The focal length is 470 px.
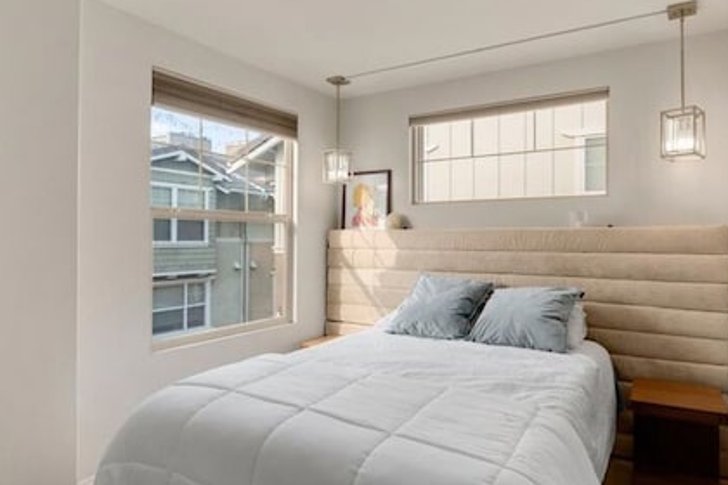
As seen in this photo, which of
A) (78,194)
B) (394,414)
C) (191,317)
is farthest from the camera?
(191,317)

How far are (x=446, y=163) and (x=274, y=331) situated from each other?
1.95 m

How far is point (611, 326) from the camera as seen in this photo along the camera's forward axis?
2834 millimetres

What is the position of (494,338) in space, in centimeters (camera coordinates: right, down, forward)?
(76, 56, 266)

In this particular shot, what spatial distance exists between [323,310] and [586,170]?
2454 mm

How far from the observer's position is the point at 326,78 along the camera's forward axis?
151 inches

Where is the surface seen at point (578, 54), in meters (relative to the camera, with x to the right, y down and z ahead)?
(1.50, -1.31, 3.17)

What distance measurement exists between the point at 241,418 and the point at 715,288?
8.45 ft

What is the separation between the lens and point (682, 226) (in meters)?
2.74

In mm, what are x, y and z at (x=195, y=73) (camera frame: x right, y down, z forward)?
(-1081, -1096, 3170)

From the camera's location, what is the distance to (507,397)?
181 cm

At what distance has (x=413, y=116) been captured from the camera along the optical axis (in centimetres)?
395

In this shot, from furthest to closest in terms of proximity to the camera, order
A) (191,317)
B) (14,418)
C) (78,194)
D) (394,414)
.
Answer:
(191,317)
(78,194)
(14,418)
(394,414)

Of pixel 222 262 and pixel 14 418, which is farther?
pixel 222 262

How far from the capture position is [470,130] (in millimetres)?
3786

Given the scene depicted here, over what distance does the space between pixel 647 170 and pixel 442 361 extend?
191cm

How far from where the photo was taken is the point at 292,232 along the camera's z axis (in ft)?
13.0

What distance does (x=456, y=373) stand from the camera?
213 centimetres

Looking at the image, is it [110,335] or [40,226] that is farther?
[110,335]

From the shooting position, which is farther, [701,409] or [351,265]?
[351,265]

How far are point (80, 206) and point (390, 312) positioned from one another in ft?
7.27

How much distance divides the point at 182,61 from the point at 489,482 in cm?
298

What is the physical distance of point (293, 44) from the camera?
3.18m
